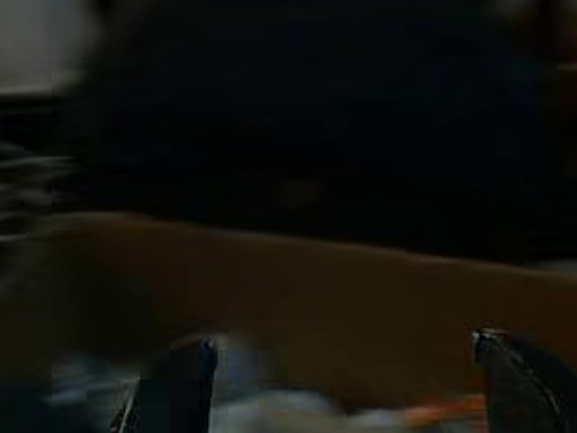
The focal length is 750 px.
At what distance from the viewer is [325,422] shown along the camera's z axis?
53.8 centimetres

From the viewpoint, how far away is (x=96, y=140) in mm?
688

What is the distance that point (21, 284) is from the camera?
576 millimetres

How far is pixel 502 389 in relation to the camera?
0.098 meters

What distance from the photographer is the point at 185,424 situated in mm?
84
